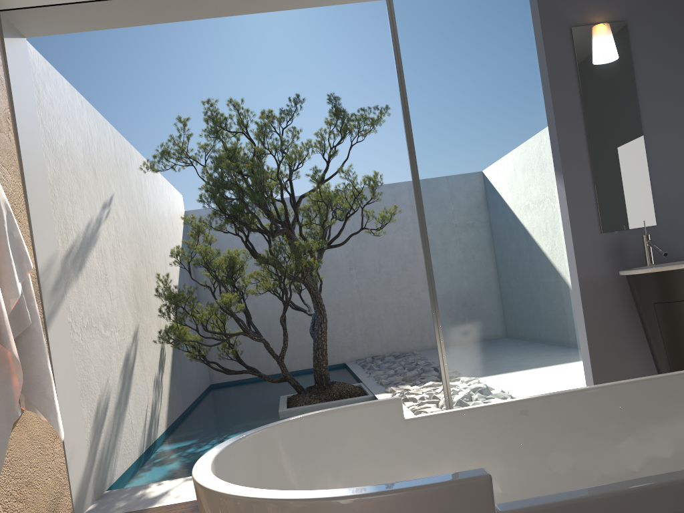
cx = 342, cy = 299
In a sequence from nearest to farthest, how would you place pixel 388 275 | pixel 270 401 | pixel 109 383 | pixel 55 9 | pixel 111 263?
pixel 55 9, pixel 109 383, pixel 111 263, pixel 270 401, pixel 388 275

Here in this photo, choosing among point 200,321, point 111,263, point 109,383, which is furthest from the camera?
point 200,321

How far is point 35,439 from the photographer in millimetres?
3100

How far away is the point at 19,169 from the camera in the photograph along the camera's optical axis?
3395 millimetres

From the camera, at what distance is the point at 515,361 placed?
145 inches

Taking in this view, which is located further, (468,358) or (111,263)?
(111,263)

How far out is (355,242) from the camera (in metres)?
9.51

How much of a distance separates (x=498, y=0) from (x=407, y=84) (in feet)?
2.60

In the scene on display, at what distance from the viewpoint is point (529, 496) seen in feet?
6.33

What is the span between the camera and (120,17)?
3.69 metres

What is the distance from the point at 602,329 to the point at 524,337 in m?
0.46

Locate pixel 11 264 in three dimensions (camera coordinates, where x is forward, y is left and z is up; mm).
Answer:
(2857, 1601, 167)

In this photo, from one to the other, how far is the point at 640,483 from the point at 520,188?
2849 mm

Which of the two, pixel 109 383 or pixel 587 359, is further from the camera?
pixel 109 383

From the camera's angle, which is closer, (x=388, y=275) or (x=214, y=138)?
(x=214, y=138)

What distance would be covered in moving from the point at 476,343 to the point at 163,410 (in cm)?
359

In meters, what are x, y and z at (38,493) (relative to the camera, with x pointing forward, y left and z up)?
(3.04, 1.56, -1.00)

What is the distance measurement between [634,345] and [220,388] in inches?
259

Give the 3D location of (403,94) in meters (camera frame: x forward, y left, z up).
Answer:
(3.62, -0.37, 1.26)

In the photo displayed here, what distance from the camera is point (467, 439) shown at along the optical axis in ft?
6.34

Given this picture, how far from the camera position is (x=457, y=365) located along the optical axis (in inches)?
144

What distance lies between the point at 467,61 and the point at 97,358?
322 centimetres

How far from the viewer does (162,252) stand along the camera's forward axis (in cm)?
709
